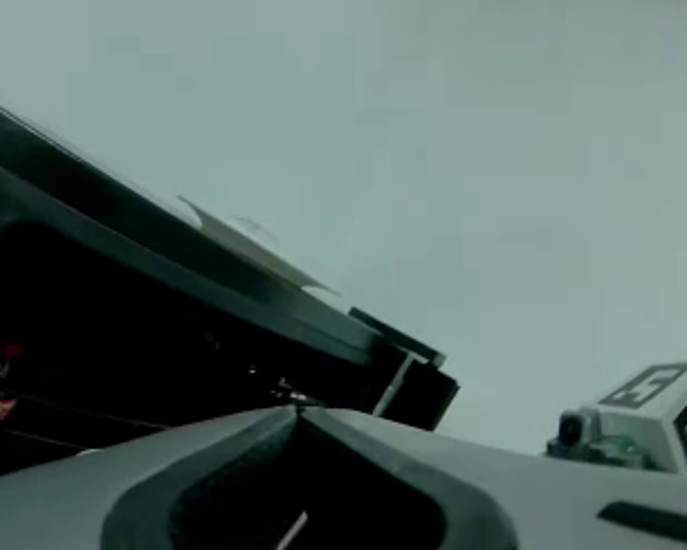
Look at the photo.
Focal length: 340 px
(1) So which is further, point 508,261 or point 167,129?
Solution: point 508,261
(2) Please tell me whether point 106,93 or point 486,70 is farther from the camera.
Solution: point 486,70
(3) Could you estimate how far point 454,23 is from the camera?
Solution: 843 mm
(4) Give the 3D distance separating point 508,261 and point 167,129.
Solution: 678 mm
